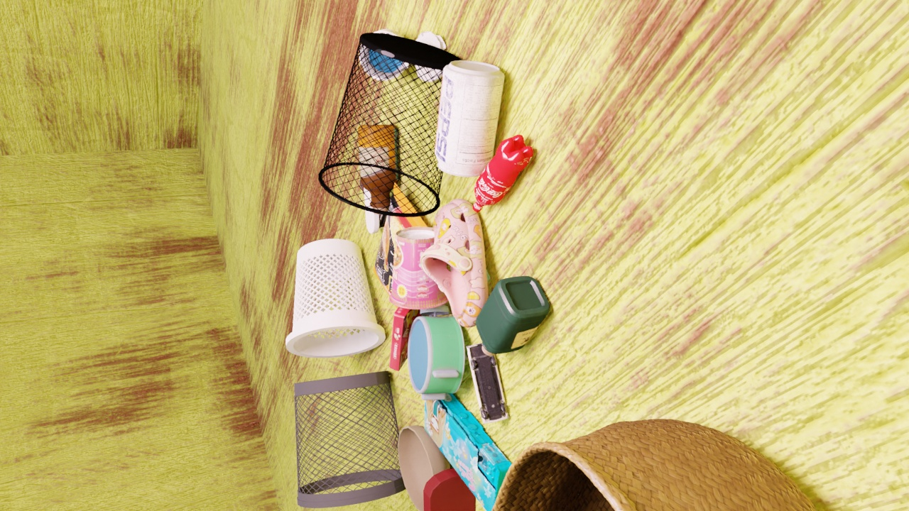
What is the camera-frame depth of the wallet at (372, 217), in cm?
125.2
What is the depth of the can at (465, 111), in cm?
84.9
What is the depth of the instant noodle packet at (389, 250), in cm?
114.6
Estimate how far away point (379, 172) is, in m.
1.12
